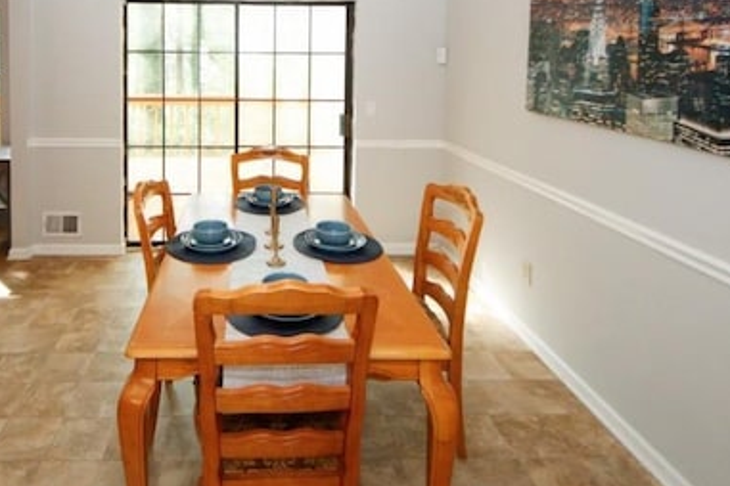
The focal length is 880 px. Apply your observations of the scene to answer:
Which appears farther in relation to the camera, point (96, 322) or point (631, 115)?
point (96, 322)

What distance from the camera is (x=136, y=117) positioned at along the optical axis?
661 cm

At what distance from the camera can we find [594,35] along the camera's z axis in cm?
372

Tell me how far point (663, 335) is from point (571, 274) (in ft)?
2.91

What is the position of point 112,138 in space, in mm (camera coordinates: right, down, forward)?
(-1845, -762, 6250)

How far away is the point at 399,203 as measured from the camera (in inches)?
263

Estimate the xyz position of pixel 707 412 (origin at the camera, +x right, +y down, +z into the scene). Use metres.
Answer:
(1.09, 0.54, 2.95)

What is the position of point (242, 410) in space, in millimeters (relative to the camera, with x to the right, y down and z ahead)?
(-296, 403, 2109)

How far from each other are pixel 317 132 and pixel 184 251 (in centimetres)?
392

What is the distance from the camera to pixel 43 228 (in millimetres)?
6302

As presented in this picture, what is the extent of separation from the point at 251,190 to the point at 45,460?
1.69 meters

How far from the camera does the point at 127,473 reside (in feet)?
7.28

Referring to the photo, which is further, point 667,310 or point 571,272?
point 571,272

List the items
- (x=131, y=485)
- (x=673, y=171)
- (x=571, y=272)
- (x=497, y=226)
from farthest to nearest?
1. (x=497, y=226)
2. (x=571, y=272)
3. (x=673, y=171)
4. (x=131, y=485)

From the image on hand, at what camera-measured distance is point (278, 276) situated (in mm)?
2721

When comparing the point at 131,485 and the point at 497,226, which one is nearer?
the point at 131,485

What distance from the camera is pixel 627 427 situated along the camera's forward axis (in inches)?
139

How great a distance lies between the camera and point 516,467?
10.8ft

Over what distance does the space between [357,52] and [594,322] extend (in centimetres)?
330

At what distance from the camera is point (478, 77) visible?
5670 mm

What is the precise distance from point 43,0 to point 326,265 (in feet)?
13.5

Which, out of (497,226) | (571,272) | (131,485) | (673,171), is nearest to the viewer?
(131,485)

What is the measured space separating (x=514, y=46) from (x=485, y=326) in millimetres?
1554
